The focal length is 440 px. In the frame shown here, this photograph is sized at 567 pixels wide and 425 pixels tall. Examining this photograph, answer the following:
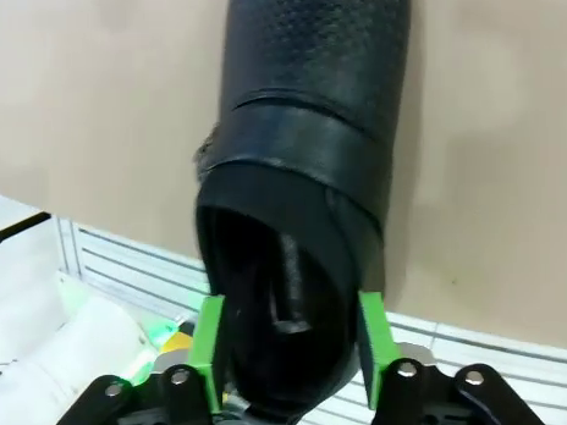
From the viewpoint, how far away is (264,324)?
17.6 centimetres

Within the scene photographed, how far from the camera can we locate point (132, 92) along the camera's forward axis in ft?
0.881

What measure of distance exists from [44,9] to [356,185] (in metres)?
0.282

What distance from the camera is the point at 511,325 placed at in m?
0.219

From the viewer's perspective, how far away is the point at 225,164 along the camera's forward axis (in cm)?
14.8

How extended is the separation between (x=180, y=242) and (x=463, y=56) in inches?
8.33

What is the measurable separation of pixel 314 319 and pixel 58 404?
0.428 metres

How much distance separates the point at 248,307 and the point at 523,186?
138 millimetres

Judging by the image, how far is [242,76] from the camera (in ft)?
0.519

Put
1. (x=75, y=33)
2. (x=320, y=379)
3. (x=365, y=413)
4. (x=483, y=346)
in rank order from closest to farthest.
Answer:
1. (x=320, y=379)
2. (x=75, y=33)
3. (x=483, y=346)
4. (x=365, y=413)

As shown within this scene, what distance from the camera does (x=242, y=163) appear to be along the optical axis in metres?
0.144

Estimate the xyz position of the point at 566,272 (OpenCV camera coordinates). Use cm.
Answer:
(14.5, 3.2, 19.5)

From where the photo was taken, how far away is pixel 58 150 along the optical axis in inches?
12.73

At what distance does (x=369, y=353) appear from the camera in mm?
123

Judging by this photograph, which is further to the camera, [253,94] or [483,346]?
[483,346]

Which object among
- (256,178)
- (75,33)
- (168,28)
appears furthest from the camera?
(75,33)

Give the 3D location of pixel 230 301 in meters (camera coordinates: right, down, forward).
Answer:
(-0.020, 0.034, 0.168)

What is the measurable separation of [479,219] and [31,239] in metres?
0.834

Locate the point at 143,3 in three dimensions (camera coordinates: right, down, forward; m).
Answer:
(-0.085, -0.127, 0.241)

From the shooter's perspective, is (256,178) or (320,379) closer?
(256,178)

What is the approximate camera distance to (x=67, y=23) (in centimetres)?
27.3

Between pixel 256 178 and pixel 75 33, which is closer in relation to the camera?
pixel 256 178

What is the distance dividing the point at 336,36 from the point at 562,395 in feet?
1.359
